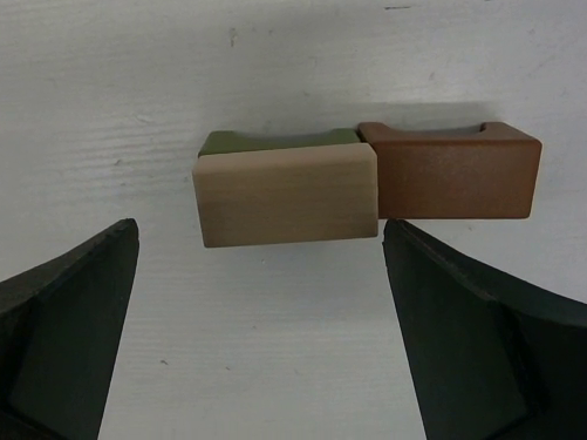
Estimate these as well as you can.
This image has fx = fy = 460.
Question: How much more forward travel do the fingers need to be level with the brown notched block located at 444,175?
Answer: 15 mm.

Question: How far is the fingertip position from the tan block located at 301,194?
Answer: 15 mm.

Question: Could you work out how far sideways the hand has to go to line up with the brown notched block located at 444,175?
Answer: 61 mm right.

